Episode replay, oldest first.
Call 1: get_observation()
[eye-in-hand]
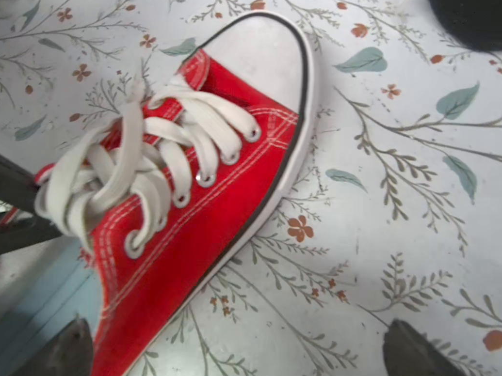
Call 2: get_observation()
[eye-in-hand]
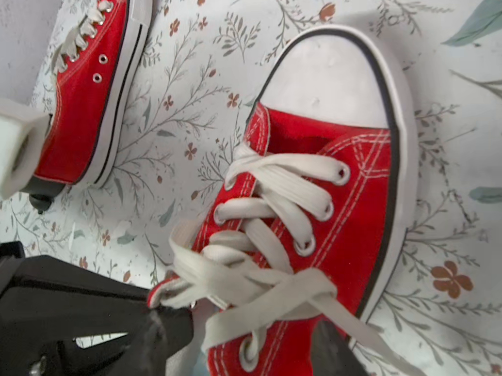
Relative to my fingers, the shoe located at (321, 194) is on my right.
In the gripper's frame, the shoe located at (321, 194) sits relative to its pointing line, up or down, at 1.5 centimeters up.
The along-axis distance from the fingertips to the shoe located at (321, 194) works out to 5.1 centimeters.
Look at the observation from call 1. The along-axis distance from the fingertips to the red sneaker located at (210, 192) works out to 6.5 centimeters.
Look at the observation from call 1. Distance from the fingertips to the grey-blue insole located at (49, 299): 10.5 centimeters.
